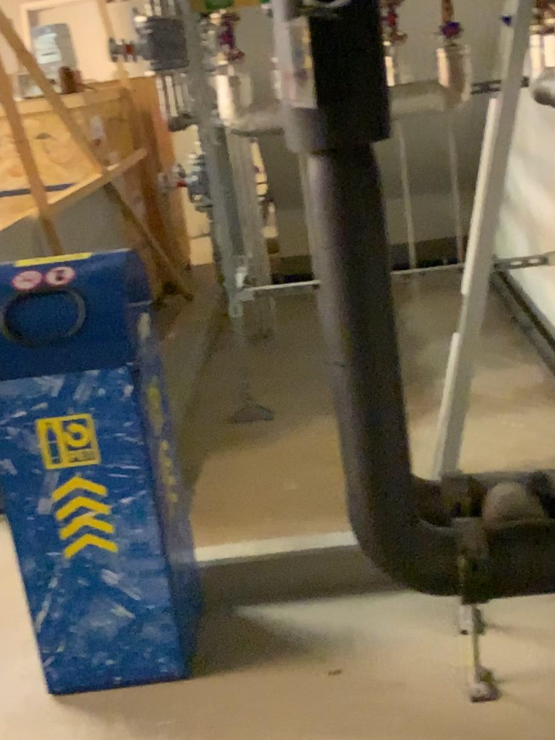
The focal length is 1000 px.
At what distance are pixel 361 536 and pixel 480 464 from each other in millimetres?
1367

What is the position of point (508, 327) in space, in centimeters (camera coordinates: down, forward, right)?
(-20, 475, 111)

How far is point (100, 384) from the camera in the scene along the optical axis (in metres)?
2.35

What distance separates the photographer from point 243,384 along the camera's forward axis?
4.72m

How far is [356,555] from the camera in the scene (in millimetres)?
2862

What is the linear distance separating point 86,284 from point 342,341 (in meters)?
0.65

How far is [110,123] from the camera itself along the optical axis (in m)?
4.73

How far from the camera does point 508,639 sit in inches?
99.1

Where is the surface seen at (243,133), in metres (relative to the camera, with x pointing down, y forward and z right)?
(-0.95, 3.99, -0.14)

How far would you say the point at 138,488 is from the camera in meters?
2.42

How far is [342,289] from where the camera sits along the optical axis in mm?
2028

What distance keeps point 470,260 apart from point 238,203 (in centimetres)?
148

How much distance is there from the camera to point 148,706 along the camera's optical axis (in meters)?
2.50

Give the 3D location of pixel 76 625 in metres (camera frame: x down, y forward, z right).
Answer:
(0.64, 2.55, -0.50)

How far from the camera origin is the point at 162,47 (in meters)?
3.91

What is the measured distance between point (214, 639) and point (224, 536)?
0.53 m
